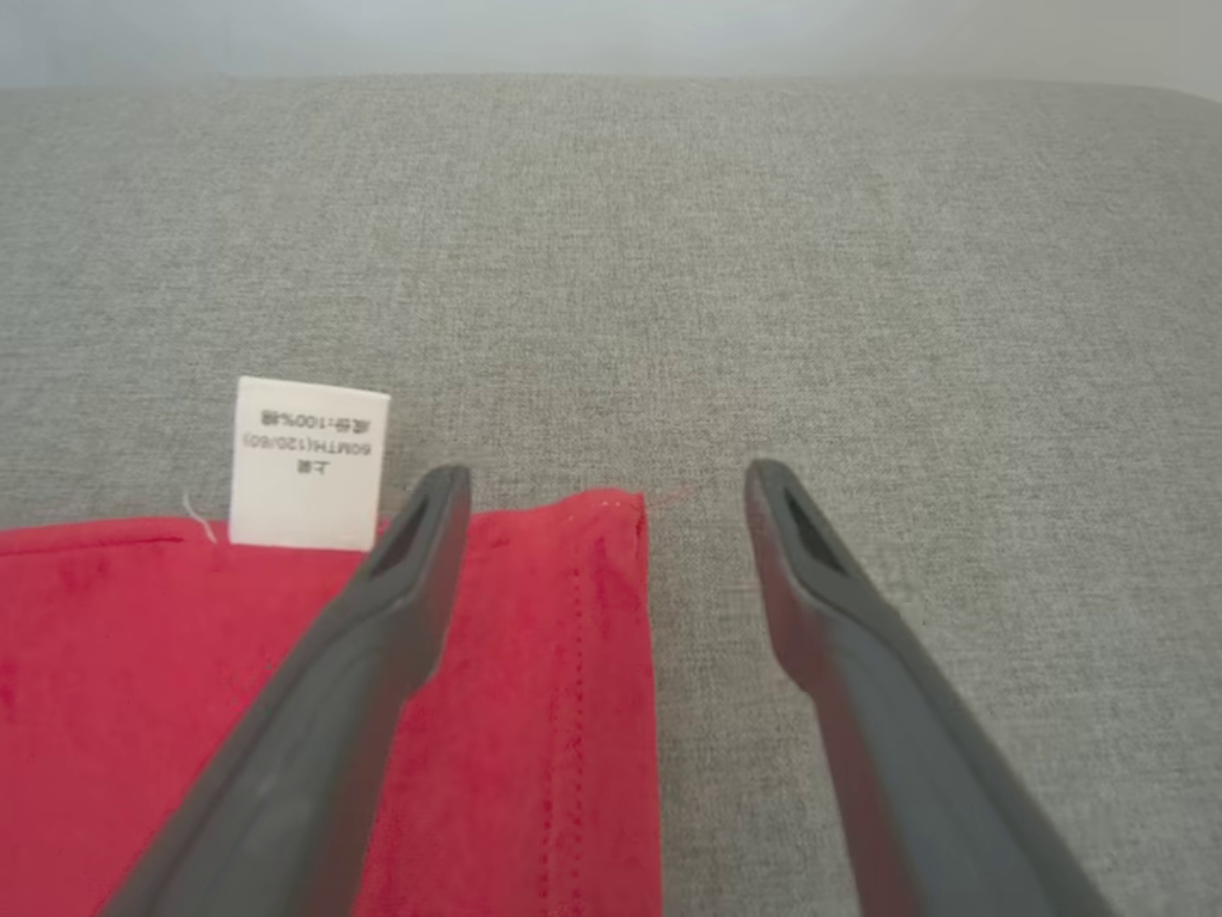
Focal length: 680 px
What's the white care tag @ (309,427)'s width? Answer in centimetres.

2.5 centimetres

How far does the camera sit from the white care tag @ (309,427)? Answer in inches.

4.8 inches

